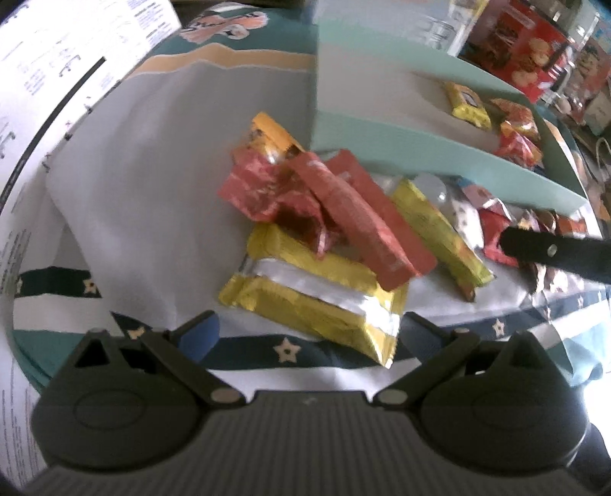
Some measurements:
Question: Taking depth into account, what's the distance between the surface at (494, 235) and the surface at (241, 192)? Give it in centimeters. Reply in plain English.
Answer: Roughly 22.5 cm in a straight line.

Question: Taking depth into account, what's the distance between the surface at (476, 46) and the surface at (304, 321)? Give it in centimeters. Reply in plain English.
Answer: Roughly 74.4 cm in a straight line.

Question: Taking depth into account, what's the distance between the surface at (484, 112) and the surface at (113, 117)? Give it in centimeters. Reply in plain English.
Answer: Roughly 47.6 cm in a straight line.

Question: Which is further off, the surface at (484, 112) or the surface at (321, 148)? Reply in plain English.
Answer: The surface at (484, 112) is the more distant one.

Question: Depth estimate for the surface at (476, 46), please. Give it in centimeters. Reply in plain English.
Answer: 47.6 cm from the camera.

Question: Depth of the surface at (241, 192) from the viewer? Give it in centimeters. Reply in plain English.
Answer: Somewhere near 17.4 cm.

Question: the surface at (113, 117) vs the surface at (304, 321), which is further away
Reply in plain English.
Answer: The surface at (113, 117) is deeper.

